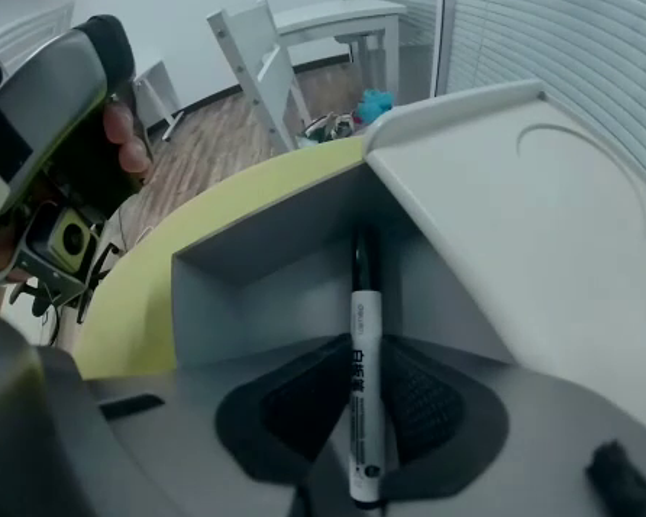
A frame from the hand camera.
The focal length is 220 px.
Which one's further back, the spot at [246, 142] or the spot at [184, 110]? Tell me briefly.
The spot at [184, 110], by depth.
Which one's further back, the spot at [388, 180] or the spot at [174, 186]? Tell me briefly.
The spot at [174, 186], by depth.
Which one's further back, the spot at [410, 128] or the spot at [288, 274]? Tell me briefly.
The spot at [288, 274], by depth.
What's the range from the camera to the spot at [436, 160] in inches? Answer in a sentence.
That's 3.0 in.
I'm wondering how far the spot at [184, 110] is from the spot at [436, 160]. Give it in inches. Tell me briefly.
Roughly 131.7 in in a straight line.
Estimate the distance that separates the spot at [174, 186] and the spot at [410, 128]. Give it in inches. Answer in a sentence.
I get 79.8 in.
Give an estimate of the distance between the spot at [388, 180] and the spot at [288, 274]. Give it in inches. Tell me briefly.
Approximately 3.6 in.
